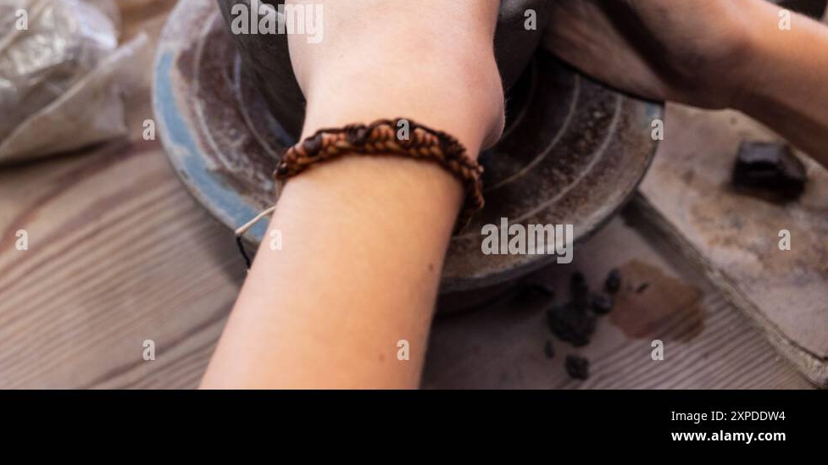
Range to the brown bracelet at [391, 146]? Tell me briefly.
The brown bracelet at [391, 146] is at a depth of 0.500 metres.
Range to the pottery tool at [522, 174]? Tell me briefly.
The pottery tool at [522, 174] is at a depth of 0.616 metres.
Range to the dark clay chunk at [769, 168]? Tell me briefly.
The dark clay chunk at [769, 168] is at a depth of 0.661 metres.
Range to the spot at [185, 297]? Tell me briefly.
The spot at [185, 297] is at a depth of 0.669 metres.
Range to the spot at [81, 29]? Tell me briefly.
The spot at [81, 29] is at a depth of 0.725 metres.
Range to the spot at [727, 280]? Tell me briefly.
The spot at [727, 280] is at a depth of 0.649 metres.
